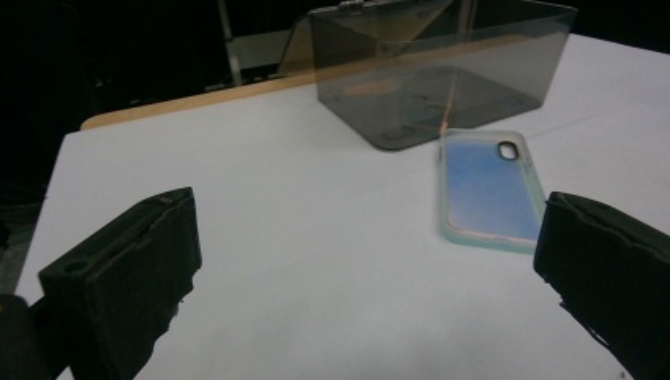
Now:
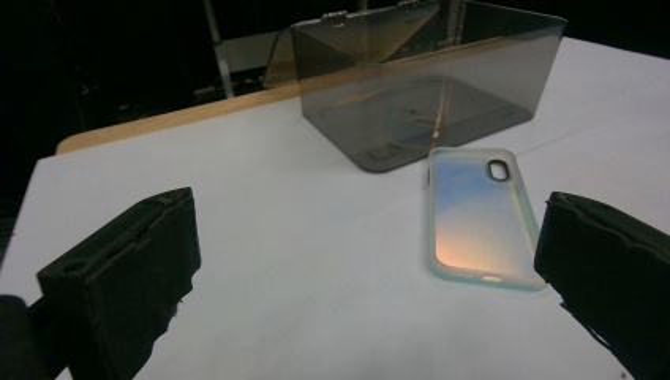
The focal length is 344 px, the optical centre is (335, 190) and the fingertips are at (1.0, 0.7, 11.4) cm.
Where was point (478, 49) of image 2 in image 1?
[489, 44]
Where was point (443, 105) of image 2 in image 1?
[453, 93]
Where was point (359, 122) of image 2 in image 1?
[374, 106]
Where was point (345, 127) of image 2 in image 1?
[361, 108]
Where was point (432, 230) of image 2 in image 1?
[445, 200]
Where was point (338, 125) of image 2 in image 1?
[354, 108]
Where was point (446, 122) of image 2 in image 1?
[457, 108]
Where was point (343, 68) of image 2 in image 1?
[361, 58]
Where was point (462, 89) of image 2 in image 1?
[472, 79]
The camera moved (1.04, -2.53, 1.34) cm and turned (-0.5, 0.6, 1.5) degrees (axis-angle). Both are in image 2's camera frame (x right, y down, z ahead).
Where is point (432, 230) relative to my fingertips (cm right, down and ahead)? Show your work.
In image 1: (445, 200)
Lens distortion: small
Corrected for the turn = (445, 200) rotated by (0.5, -0.6, -1.5) degrees = (441, 194)
Shift in y = 194 - 230 = -36 px
Pixels from centre = 194 - 190 = 4 px
Depth = (focal length * move down - pixels from centre * move ahead) / shift = (344 * (-2.53) - 4 * 1.34) / (-36) = (-870.32 - 5.36) / (-36) = -875.68 / (-36) = 24.3 cm
Right of the camera = (x - centre x) * depth / focal length = (432 - 335) * 24.3 / 344 = 6.9 cm
Down from the camera = (y - centre y) * depth / focal length = (230 - 190) * 24.3 / 344 = 2.8 cm
From the fingertips = (right, down, depth) - fingertips = (6.9, 2.8, 24.3) - (1.0, 0.7, 11.4) = (5.9, 2.1, 12.9) cm
Between the fingers? no
